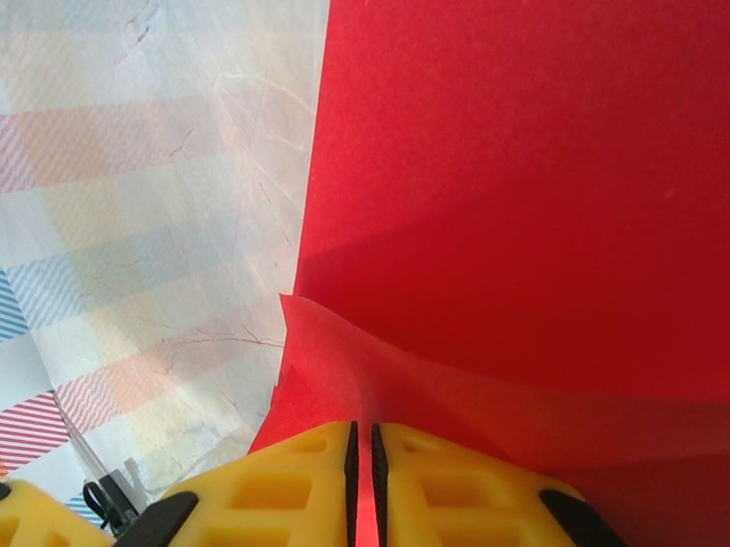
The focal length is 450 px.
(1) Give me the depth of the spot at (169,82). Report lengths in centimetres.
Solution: 11 cm
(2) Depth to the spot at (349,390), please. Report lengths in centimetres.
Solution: 9 cm
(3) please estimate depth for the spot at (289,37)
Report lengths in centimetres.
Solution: 7 cm
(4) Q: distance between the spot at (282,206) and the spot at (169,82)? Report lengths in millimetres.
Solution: 46 mm
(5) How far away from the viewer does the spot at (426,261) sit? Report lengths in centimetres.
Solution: 7 cm
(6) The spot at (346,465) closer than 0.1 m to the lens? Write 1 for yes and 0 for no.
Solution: 1
